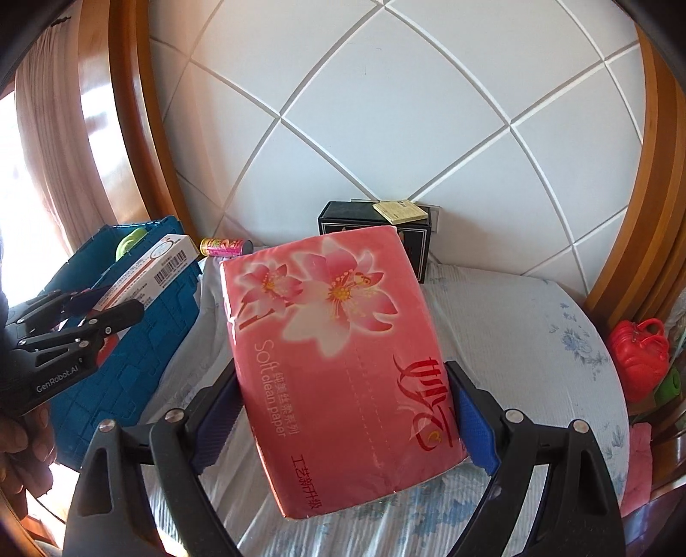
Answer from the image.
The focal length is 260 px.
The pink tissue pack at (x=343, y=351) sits 9 centimeters from the camera.
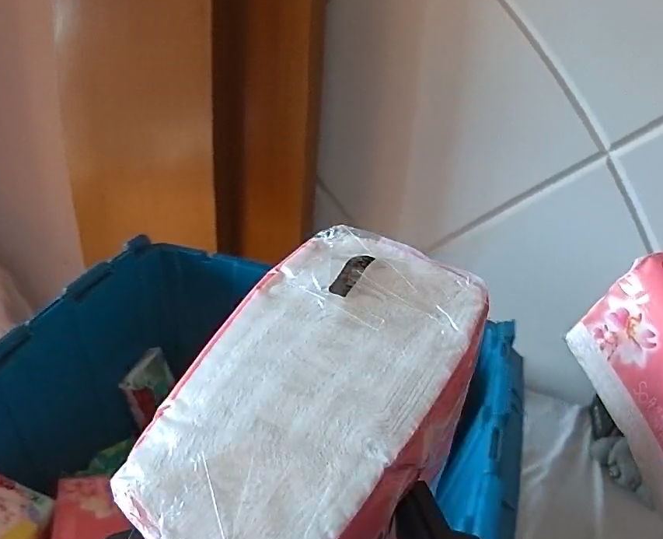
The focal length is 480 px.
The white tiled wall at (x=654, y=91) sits 55 centimeters from the camera.
